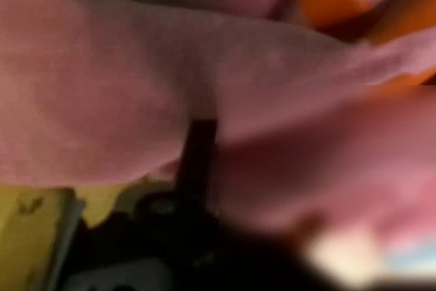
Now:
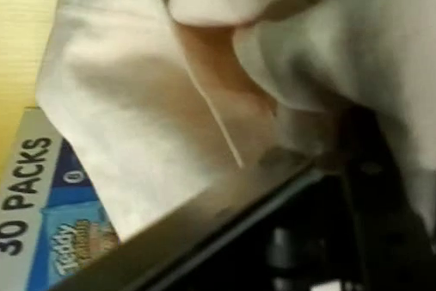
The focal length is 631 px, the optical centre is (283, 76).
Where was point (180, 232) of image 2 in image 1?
on the gripper
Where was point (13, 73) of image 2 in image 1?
out of view
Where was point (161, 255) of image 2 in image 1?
on the gripper
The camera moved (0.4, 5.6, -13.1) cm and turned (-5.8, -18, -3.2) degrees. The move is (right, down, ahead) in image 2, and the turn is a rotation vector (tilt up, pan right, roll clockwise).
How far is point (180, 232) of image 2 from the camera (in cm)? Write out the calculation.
Same point in image 1: it moves with the camera, so can't triangulate
Estimated depth ≈ 10.5 cm
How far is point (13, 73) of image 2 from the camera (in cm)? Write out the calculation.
Same point in image 1: out of view, so can't triangulate
Estimated depth ≈ 53.8 cm
